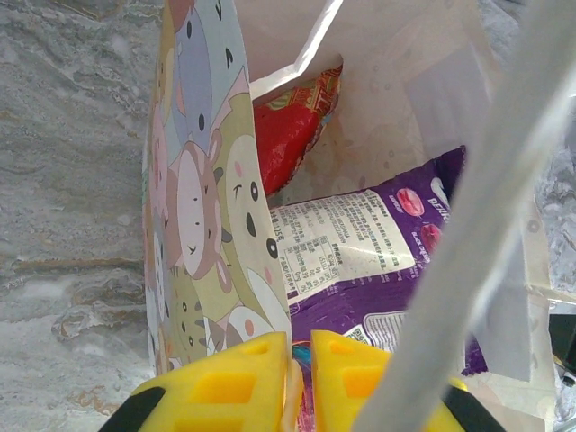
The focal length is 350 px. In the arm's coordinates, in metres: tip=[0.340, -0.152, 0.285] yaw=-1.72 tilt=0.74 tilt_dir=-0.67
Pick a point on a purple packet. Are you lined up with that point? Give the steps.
Purple packet: pixel (360, 271)
Where the gripper would land if lowered vertically: (180, 300)
Error right in the image ≈ 0.044 m
Error up in the image ≈ 0.022 m
Image right, in the arm's axes = (cos(yaw), sin(yaw)) = (cos(-1.72), sin(-1.72)) = (-0.149, -0.989)
Image up, in the arm's axes = (-sin(yaw), cos(yaw)) = (0.989, -0.149)
Move = error right * image right + error up * image up = 0.044 * (-0.149, -0.989) + 0.022 * (0.989, -0.149) = (0.015, -0.047) m
New position = tip + move = (0.340, -0.152) + (0.015, -0.047) = (0.355, -0.199) m
Distance to move = sqrt(0.015^2 + (-0.047)^2) = 0.049 m
Lined up (within 0.02 m)? 0.049 >= 0.02, so no
